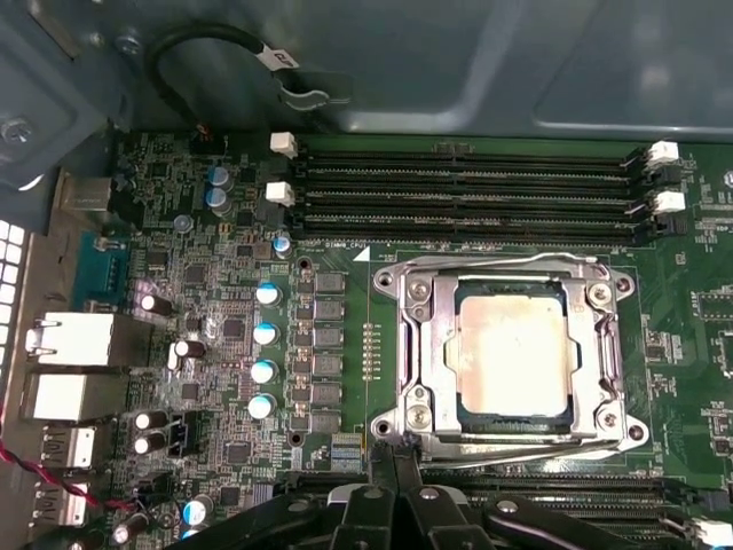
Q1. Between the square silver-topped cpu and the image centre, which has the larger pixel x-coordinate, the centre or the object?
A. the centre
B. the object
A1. B. the object

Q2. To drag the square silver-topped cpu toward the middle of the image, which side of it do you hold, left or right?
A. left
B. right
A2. A. left

